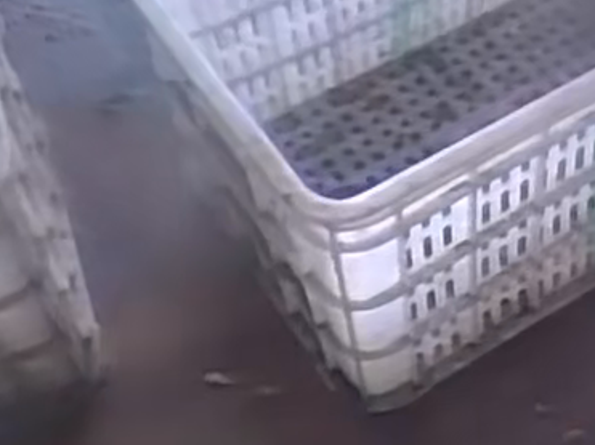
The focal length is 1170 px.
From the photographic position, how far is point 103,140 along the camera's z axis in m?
1.121

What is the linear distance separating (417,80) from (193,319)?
31.1 centimetres

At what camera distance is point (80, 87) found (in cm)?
123.0

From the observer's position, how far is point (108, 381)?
0.999 meters

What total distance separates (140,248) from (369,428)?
330 millimetres

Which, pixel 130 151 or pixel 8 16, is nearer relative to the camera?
pixel 130 151

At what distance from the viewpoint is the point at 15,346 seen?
0.927 m

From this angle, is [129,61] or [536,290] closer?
[536,290]

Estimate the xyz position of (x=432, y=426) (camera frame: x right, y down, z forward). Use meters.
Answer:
(0.108, 0.164, 0.934)

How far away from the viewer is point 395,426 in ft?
3.064

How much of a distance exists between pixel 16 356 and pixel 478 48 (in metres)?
0.520

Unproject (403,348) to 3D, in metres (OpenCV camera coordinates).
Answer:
(0.081, 0.096, 0.893)

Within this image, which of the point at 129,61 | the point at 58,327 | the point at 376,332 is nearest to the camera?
the point at 376,332

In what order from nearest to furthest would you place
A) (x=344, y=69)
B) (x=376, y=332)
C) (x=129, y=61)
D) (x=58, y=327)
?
(x=376, y=332) → (x=58, y=327) → (x=344, y=69) → (x=129, y=61)

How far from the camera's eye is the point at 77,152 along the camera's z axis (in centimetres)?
111.9

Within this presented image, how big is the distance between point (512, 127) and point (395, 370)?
24.4 centimetres

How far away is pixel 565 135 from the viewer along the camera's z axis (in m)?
0.811

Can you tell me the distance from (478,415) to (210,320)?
0.252m

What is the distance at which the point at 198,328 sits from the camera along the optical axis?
103.7 cm

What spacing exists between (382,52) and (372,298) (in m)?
0.354

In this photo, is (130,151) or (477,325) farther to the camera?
(130,151)

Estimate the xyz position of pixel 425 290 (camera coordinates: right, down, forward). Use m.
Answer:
(0.094, 0.050, 0.857)

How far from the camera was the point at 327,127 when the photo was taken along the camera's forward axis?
111.6cm
